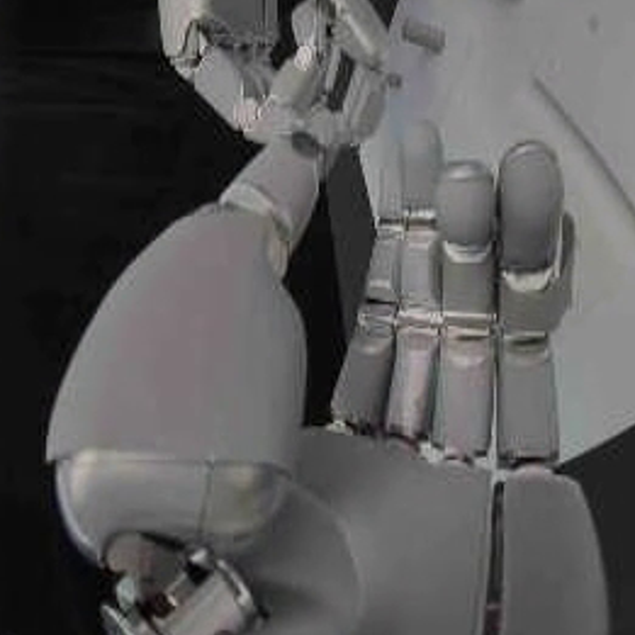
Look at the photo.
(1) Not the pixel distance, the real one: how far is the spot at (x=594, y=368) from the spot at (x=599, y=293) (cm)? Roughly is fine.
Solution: My estimate is 3 centimeters.
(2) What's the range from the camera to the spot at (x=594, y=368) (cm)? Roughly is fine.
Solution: 14 centimeters from the camera.
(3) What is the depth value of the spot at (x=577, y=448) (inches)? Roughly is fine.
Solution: Approximately 6 inches.
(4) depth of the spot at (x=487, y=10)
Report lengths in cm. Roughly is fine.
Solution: Around 19 centimeters.
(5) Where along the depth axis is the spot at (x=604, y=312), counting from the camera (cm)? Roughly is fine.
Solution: Approximately 13 centimeters.
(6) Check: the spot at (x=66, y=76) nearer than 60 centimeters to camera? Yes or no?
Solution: No.
